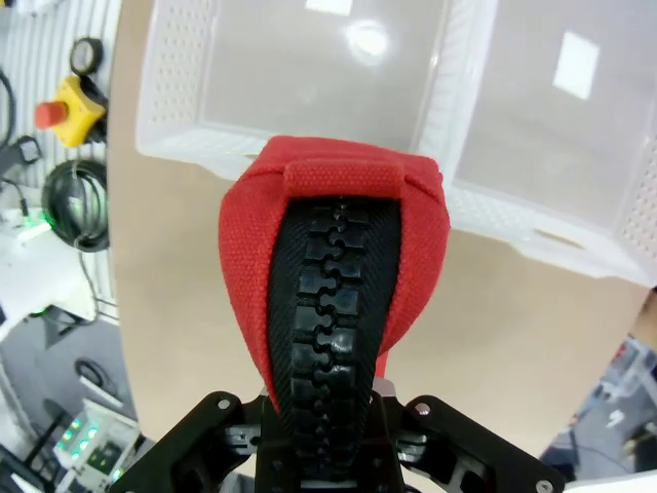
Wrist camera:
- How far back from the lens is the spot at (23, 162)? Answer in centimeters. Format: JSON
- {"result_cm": 45.3}
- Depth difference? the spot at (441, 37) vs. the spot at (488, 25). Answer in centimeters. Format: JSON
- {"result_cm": 6.6}
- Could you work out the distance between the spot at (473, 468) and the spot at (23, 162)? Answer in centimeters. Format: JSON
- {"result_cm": 68.9}
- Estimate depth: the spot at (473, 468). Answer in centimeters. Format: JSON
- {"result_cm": 8.1}
